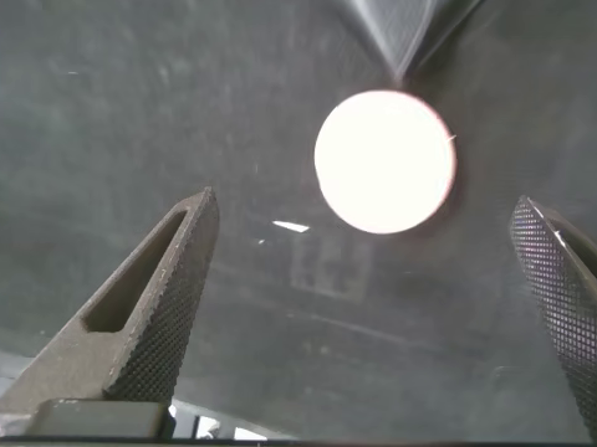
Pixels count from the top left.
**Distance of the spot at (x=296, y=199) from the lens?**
About 244 mm.

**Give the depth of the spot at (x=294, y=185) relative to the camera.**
Roughly 241 mm from the viewpoint.

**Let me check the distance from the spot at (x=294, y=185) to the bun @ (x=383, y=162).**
It's about 74 mm.

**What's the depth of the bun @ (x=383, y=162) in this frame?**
Close to 180 mm.

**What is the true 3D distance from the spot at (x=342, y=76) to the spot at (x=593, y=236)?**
Approximately 157 mm.

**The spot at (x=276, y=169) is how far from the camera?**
About 241 mm.

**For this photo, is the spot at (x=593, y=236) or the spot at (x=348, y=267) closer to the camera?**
Looks like the spot at (x=593, y=236).

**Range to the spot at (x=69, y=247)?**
The camera is 319 mm from the spot at (x=69, y=247).

